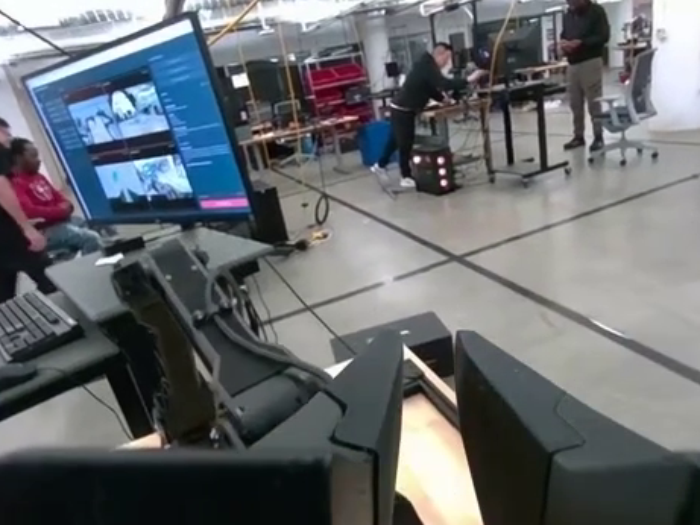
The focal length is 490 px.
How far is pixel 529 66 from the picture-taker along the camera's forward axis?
15.813 feet

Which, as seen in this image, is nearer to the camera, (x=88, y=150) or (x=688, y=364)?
(x=88, y=150)

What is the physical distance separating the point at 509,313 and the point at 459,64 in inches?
134.12

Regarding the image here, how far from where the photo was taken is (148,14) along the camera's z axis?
16.730ft

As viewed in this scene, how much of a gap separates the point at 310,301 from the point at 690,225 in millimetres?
2762

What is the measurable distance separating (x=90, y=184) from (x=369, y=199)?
4.36 meters

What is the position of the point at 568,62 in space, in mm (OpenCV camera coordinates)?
(2280, -2078, 4977)

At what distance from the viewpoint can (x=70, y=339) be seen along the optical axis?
115.4cm

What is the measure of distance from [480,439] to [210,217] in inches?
45.17

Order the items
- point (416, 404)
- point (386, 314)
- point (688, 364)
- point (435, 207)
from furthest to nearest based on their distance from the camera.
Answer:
point (435, 207), point (386, 314), point (688, 364), point (416, 404)

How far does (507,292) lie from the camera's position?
299.9cm

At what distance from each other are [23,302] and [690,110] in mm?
6601

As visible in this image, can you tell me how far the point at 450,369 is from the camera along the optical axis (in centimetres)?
225.9

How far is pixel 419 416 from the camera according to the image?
793 mm

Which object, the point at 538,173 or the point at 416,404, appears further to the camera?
the point at 538,173

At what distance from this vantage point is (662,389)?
197.0 cm

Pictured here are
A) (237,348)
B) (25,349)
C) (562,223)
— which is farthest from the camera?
(562,223)

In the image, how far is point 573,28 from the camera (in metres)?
4.88

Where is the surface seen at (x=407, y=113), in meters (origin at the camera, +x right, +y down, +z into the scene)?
(0.593, -1.512, 4.965)

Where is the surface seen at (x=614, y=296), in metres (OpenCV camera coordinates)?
(1.508, 0.195, 2.706)

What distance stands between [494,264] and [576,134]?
9.542ft

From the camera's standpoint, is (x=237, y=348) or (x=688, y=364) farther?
(x=688, y=364)

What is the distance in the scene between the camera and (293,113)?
5.79 metres
